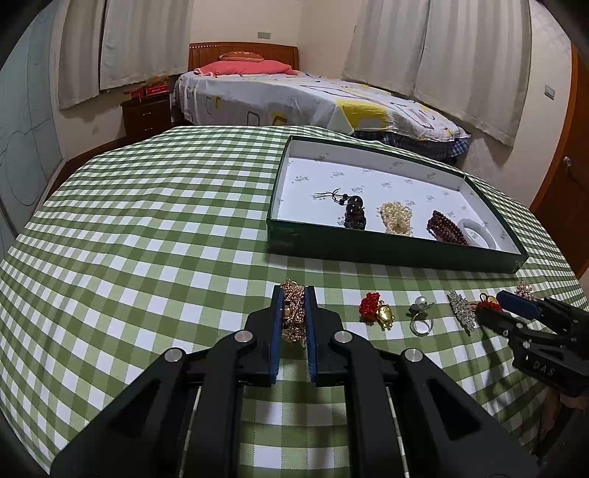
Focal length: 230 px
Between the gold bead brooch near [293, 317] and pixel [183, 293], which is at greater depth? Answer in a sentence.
The more distant is pixel [183, 293].

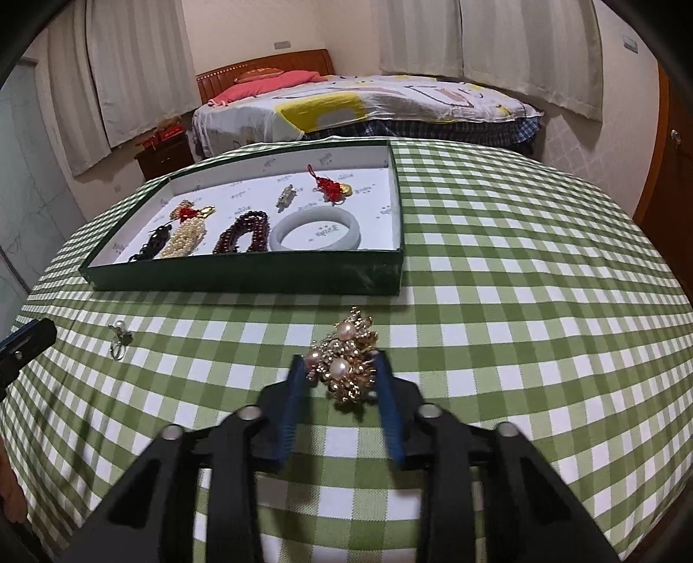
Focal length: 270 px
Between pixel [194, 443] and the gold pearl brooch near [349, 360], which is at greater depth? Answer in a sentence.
The more distant is the gold pearl brooch near [349, 360].

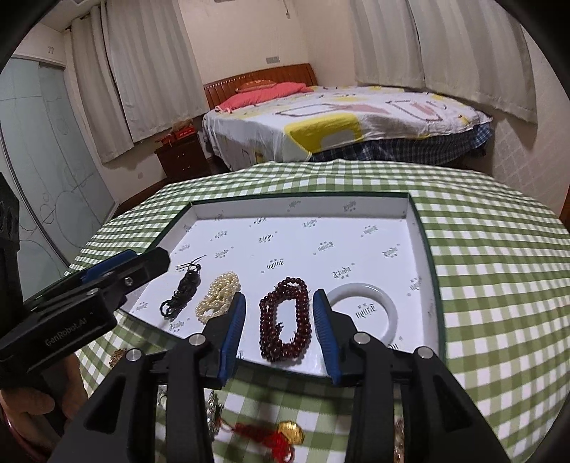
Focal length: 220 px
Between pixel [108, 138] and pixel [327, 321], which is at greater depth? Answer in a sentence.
The more distant is pixel [108, 138].

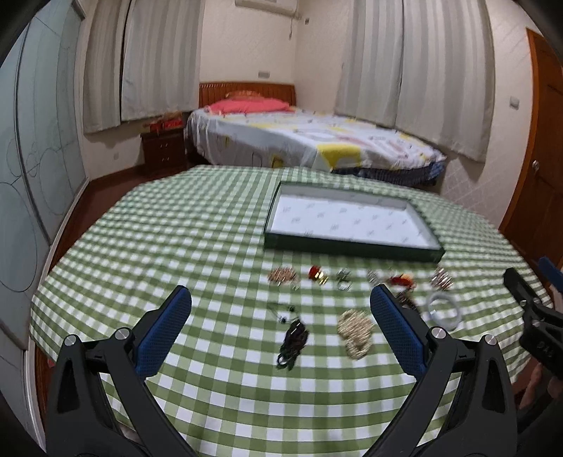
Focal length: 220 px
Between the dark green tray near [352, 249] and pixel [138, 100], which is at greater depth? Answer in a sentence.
The more distant is pixel [138, 100].

